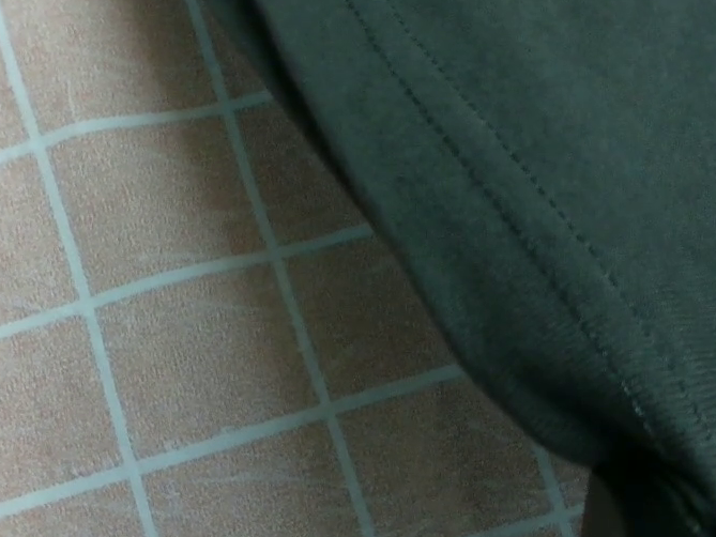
Can you measure the spot at pixel 17,29 to the spot at pixel 681,67 in millimeters?
around 161 mm
Could you estimate how far the spot at pixel 203,466 is from the camera in millimeters?
around 230 mm
Find the distance between the spot at pixel 203,466 and the spot at pixel 79,188. Answer in millimeters.
around 75 mm
The spot at pixel 376,463 to the spot at pixel 391,302, how far in millimeters?
around 40 mm
Camera-to-spot at pixel 681,67 range in millimeters?
around 233 mm
From this vantage point, how far off is the spot at pixel 391,302 in millimeters?
around 239 mm
From the camera, how far is the spot at pixel 376,463 in millimeters?
around 233 mm
